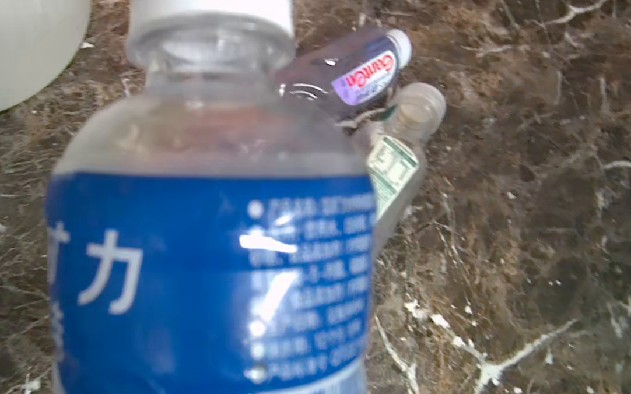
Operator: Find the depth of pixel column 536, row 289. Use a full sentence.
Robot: Pixel column 536, row 289 has a depth from the camera of 39.1 centimetres.
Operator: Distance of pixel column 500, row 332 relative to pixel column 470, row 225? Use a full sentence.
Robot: Between pixel column 470, row 225 and pixel column 500, row 332, the distance is 8.5 centimetres.
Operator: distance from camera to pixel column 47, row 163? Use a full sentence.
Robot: Seen from the camera, pixel column 47, row 163 lies at a depth of 25.4 centimetres.
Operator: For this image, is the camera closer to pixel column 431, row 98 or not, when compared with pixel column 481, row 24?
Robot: Yep.
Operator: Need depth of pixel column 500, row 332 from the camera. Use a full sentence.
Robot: The camera sees pixel column 500, row 332 at a depth of 36.2 centimetres.
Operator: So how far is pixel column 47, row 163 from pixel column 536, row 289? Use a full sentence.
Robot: In the real scene, pixel column 47, row 163 and pixel column 536, row 289 are separated by 41.2 centimetres, point to point.
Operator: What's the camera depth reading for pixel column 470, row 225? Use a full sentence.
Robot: In camera coordinates, pixel column 470, row 225 has a depth of 38.8 centimetres.
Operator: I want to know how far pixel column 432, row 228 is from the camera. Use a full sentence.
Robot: The scene depth at pixel column 432, row 228 is 37.1 centimetres.
